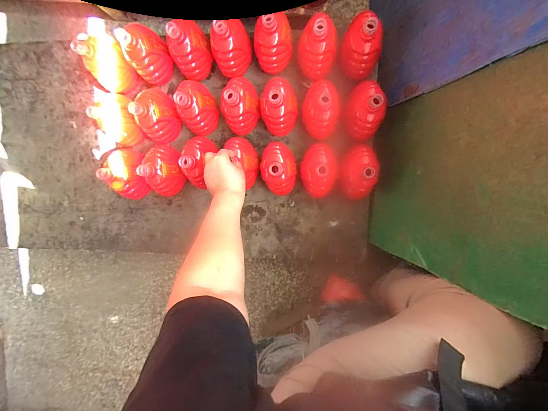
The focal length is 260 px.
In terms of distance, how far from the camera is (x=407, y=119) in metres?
0.567

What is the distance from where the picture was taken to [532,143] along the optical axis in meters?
0.325

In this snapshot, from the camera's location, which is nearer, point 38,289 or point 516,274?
point 516,274

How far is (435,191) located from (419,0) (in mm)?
393

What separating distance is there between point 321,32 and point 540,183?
454 millimetres

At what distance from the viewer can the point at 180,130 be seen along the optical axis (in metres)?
0.723

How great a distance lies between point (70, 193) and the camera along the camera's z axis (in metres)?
0.836

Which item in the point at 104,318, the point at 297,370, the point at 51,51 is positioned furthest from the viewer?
the point at 104,318

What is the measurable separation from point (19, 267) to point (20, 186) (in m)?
0.399

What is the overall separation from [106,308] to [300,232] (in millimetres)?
852

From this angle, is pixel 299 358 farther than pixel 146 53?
No

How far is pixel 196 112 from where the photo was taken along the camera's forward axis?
2.050 feet

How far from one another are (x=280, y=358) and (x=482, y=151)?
0.534 metres

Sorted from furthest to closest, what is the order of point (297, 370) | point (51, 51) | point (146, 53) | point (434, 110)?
point (51, 51) > point (146, 53) > point (434, 110) > point (297, 370)

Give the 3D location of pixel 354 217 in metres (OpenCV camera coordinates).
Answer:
(0.229, 0.034, 0.732)

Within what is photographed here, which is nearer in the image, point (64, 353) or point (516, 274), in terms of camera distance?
point (516, 274)

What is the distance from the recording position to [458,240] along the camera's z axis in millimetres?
440

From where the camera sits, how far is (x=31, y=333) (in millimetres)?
1062

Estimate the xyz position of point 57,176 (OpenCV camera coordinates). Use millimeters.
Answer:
(-691, -94, 820)

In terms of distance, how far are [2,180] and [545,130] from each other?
1.290 metres

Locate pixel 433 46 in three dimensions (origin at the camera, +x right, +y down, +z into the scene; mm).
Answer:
(301, -300, 486)

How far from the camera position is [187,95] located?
0.591m

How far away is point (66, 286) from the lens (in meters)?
1.019
